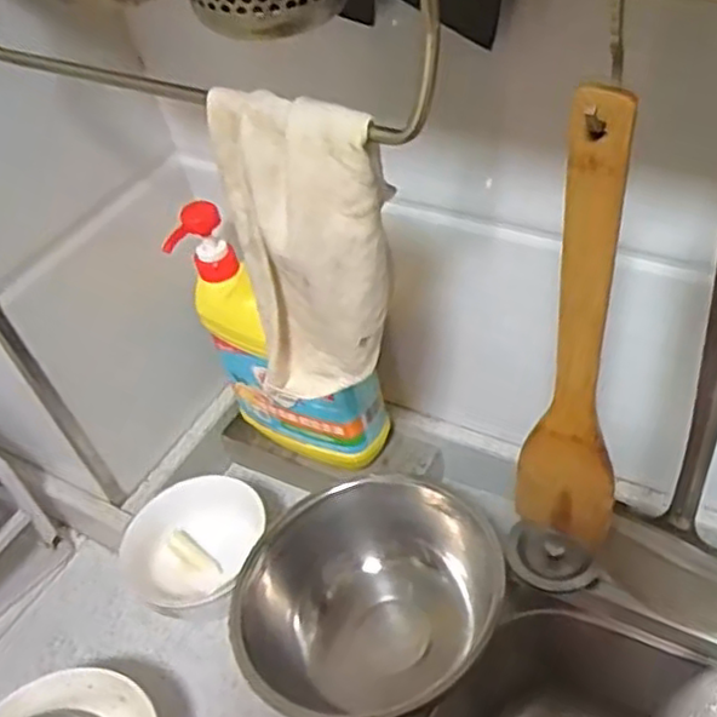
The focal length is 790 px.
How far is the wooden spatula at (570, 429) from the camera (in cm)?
40.7
